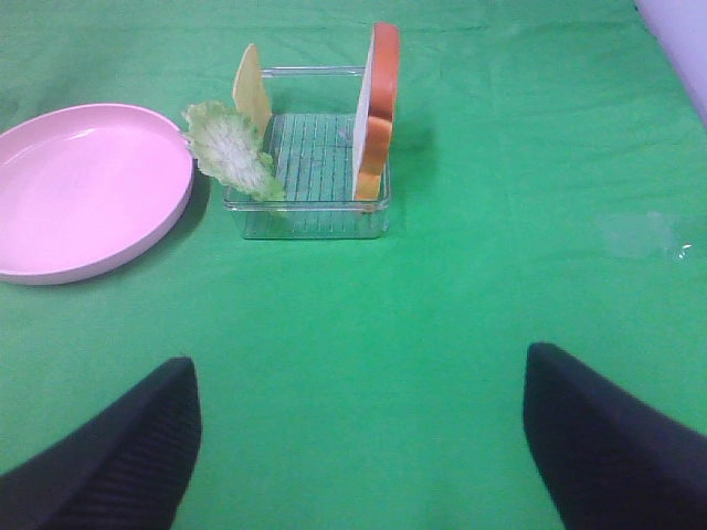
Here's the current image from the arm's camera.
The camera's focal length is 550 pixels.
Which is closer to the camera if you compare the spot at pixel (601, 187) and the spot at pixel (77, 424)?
the spot at pixel (77, 424)
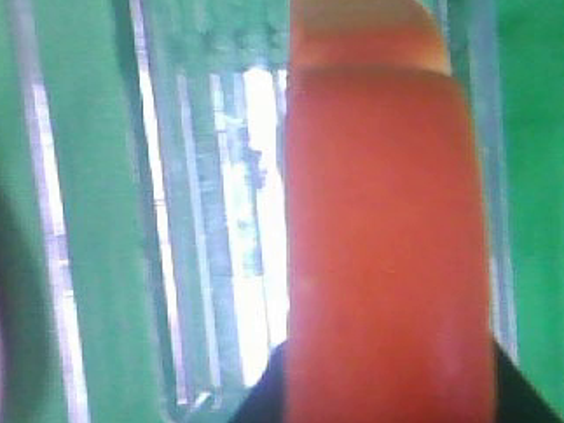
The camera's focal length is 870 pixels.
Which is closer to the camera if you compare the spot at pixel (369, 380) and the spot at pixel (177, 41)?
the spot at pixel (369, 380)
